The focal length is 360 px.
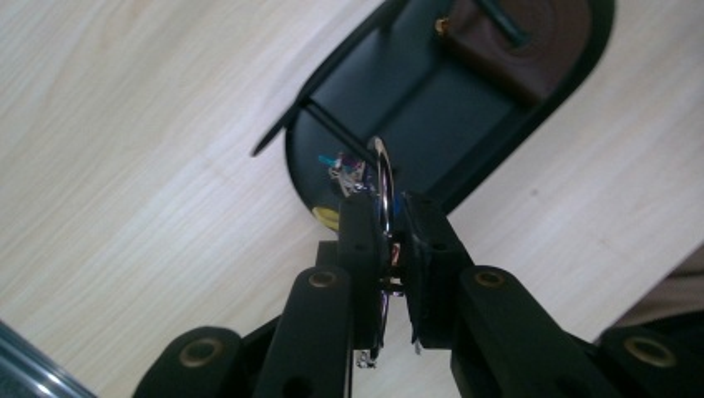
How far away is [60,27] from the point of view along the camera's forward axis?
0.274m

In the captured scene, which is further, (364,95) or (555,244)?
(555,244)

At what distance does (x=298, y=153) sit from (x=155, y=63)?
13.1 centimetres

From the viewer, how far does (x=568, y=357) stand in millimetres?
52

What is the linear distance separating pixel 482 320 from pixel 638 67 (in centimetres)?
36.2

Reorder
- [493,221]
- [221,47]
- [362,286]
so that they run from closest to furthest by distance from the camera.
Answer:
[362,286], [221,47], [493,221]

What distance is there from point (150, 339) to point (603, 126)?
44.1cm

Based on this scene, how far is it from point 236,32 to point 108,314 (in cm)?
26.2

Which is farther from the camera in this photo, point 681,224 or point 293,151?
point 681,224

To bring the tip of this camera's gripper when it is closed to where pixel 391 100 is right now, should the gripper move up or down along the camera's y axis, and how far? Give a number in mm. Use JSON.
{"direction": "up", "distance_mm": 89}

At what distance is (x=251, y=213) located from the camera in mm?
305

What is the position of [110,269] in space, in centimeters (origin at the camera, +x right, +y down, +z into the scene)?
(-20.5, 6.0, 30.4)

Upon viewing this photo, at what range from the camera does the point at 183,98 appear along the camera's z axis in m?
0.288

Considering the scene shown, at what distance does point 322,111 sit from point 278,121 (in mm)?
38

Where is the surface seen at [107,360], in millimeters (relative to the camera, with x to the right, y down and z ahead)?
(-216, 143, 315)

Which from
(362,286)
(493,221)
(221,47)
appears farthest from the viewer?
(493,221)

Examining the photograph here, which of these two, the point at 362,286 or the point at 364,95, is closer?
the point at 362,286

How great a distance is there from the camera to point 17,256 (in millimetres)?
296

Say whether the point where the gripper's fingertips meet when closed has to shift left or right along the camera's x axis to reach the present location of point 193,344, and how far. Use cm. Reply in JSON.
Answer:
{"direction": "left", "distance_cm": 3.5}

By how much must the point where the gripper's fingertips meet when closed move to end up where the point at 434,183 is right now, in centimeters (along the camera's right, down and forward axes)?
(6.1, -2.1, 19.8)

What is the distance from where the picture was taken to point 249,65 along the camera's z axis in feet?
0.944

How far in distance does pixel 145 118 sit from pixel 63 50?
0.251ft

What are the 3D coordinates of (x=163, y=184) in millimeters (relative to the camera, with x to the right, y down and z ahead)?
(-156, -12, 296)

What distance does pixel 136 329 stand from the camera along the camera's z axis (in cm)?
31.3

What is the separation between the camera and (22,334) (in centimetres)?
30.7

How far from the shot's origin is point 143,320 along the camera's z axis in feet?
1.024

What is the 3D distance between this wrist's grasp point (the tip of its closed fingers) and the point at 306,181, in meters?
0.196
